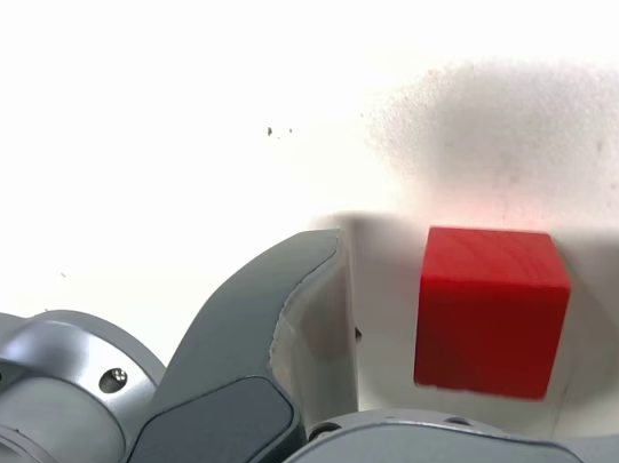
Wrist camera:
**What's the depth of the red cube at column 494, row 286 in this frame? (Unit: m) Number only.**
0.117

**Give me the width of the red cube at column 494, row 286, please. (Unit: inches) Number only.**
1.5

